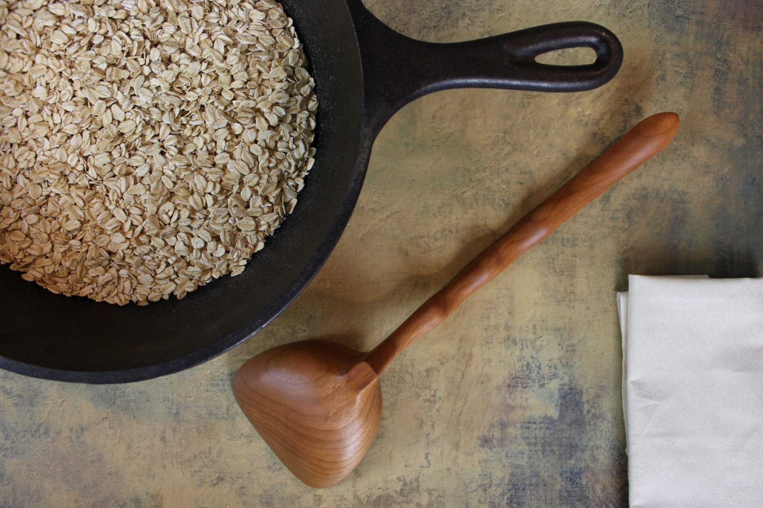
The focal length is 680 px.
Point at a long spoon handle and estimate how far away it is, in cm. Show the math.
Position in the image: (524, 238)
Endpoints: (350, 377), (675, 114)
Size in pixels = √((675 − 350)² + (377 − 114)²) = 418 px
Actual size ≈ 22.1 cm
Depth = focal length × actual size ÷ size in pixels = 680 × 22.1 ÷ 418 = 36.0 cm
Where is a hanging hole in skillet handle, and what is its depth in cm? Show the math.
Position in the image: (567, 56)
Endpoints: (535, 58), (595, 55)
Size in pixels = √((595 − 535)² + (58 − 55)²) = 60 px
Actual size ≈ 3.4 cm
Depth = focal length × actual size ÷ size in pixels = 680 × 3.4 ÷ 60 = 38.5 cm
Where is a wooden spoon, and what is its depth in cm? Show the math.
Position in the image: (346, 381)
Endpoints: (267, 442), (676, 116)
Size in pixels = √((676 − 267)² + (442 − 116)²) = 523 px
Actual size ≈ 27.6 cm
Depth = focal length × actual size ÷ size in pixels = 680 × 27.6 ÷ 523 = 35.9 cm
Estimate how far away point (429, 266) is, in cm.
38.0
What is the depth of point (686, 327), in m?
0.373
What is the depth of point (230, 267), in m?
0.338
